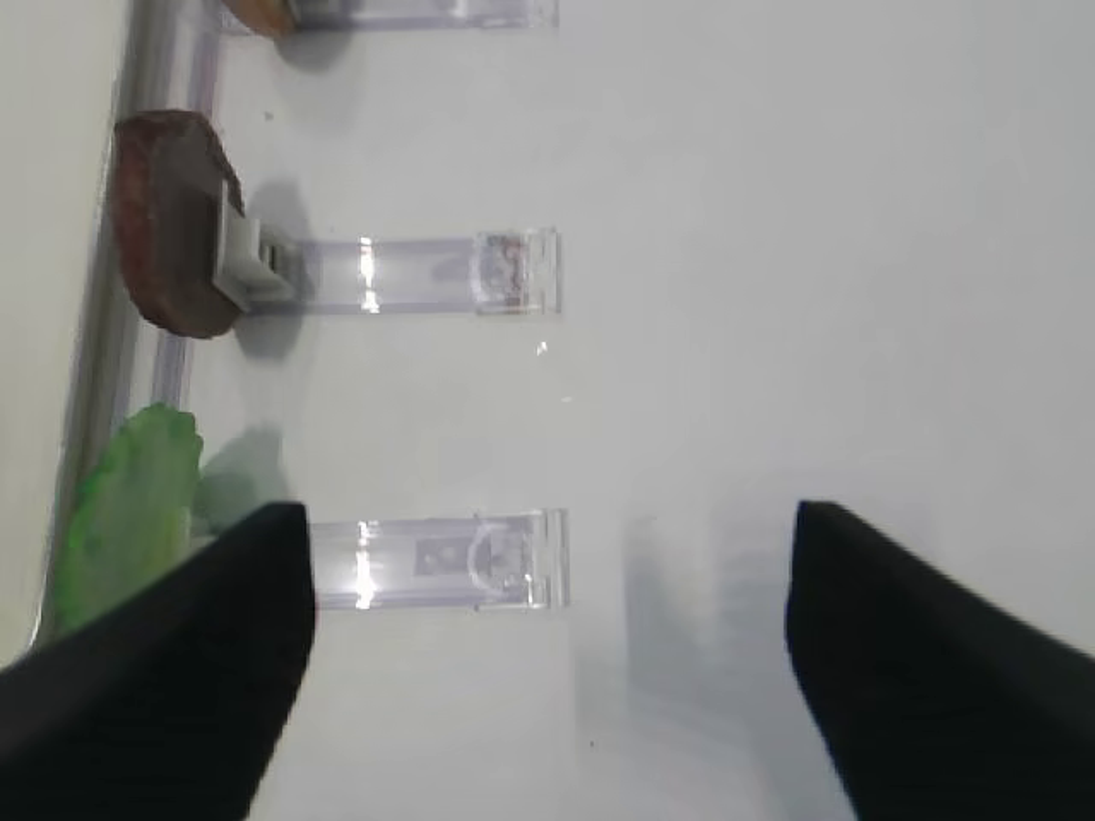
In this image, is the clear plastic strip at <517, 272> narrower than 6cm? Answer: yes
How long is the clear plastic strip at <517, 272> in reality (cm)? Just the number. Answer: 12.2
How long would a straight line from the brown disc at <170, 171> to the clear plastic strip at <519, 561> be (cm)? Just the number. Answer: 20.0
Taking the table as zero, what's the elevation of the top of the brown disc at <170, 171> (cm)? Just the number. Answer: 9.5
